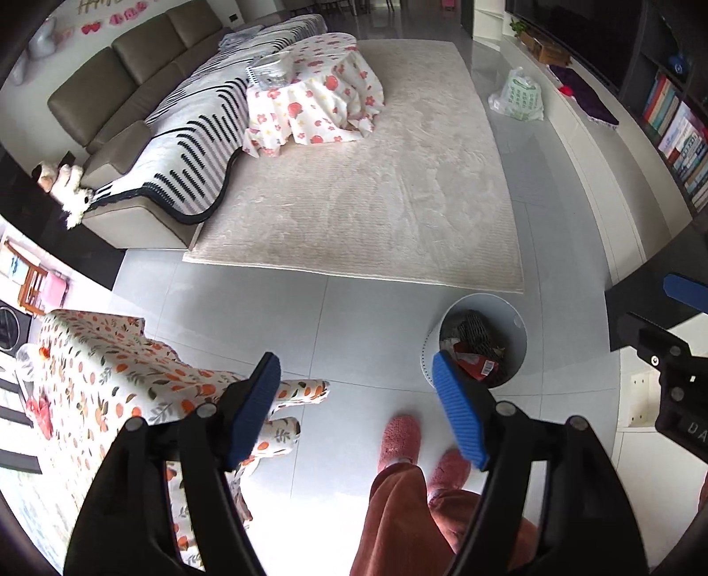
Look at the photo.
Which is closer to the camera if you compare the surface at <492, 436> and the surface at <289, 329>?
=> surface at <492, 436>
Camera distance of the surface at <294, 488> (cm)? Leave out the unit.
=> 70.3
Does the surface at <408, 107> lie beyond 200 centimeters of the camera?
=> No
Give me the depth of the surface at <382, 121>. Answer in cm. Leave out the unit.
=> 127.9
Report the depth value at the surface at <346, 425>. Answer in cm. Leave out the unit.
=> 77.3
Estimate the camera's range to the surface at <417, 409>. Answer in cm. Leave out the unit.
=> 76.1
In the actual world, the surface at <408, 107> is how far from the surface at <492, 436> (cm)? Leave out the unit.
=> 168.5
